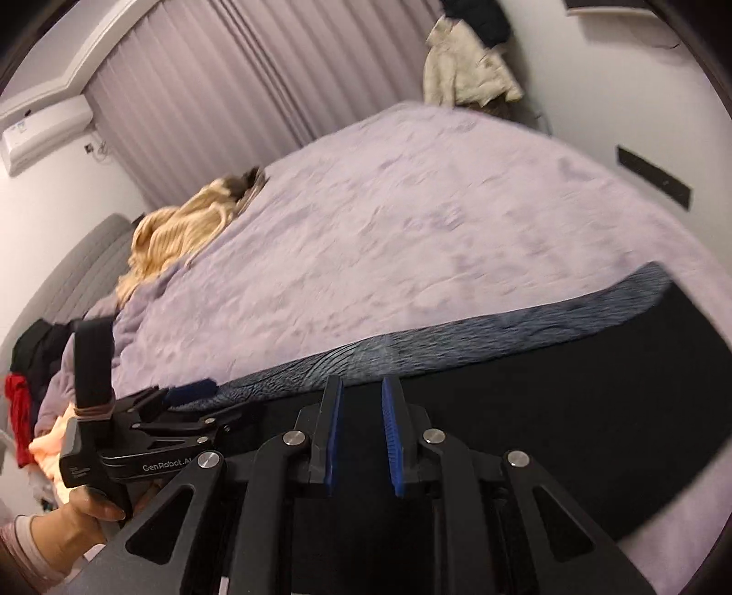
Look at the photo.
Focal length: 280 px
camera distance: point [552, 212] less than point [182, 273]?
1. Yes 2. No
1.
Point [535, 171] and point [576, 188]: which one is nearer to the camera?
1. point [535, 171] 2. point [576, 188]
2.
Tell me how far it is between point [535, 171] and point [576, 188].
1. 29.9cm 2. 4.0cm 3. 15.3cm 4. 7.8cm
4.
depth check: point [256, 103] vs point [259, 351], which is farther
1. point [259, 351] 2. point [256, 103]
2.
How far is point [239, 352] from where the picture was taken?
1. 17.6cm 2. 86.6cm 3. 30.0cm 4. 50.9cm
3.
Point [259, 351] and point [182, 273]: distance?
1. 56.0cm 2. 110.5cm
1.
